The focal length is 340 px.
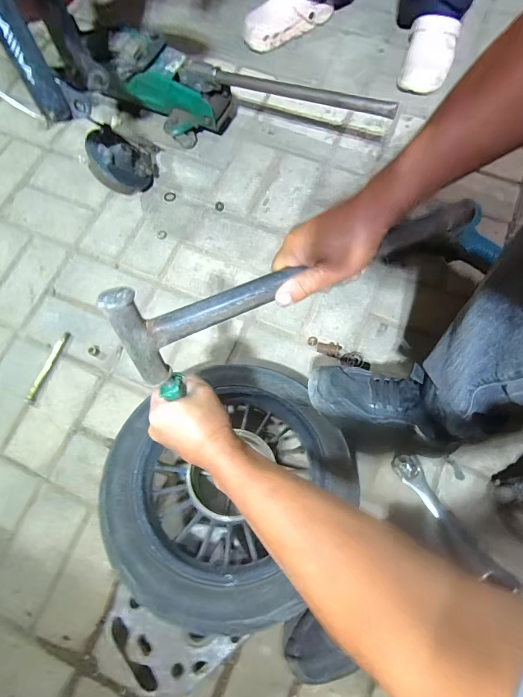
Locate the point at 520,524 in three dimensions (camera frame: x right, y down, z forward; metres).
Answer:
(0.410, 0.280, 0.521)

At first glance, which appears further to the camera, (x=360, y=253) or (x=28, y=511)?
(x=28, y=511)

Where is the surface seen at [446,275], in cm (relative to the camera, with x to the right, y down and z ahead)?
(35.9, -14.0, 66.6)

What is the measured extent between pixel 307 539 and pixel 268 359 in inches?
15.49

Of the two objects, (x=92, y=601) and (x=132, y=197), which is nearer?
(x=92, y=601)

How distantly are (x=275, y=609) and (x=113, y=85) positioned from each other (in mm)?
989

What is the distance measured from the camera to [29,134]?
0.81 metres

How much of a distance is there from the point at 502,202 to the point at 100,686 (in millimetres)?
1108

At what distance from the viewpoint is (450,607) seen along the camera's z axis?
18.7 cm

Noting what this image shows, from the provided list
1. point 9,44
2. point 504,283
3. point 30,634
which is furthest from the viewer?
point 30,634

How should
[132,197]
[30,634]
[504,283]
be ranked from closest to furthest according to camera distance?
[504,283] → [30,634] → [132,197]

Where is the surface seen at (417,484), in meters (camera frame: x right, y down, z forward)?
(0.246, 0.215, 0.524)

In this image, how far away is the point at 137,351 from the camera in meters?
0.30

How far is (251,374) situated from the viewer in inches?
21.78

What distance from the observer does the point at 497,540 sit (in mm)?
515

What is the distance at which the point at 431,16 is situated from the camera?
2.444 ft

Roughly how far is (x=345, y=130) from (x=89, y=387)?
75.4 cm

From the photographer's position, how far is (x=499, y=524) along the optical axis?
52.3 cm

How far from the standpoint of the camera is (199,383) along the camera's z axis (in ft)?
1.19

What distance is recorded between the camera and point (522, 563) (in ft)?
1.64

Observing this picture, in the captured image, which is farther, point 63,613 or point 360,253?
point 63,613

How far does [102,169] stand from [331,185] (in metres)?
0.45

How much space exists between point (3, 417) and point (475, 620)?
718 millimetres
